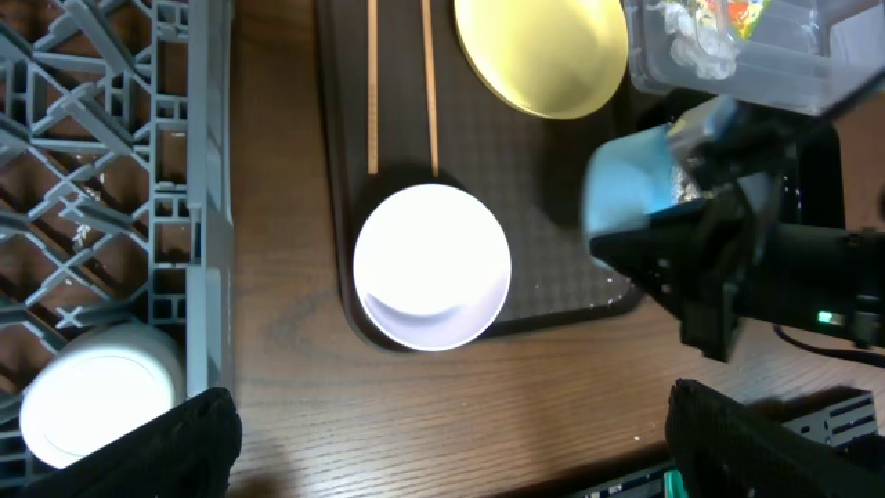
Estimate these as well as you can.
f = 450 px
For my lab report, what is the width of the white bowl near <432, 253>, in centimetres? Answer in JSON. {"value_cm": 12.0}
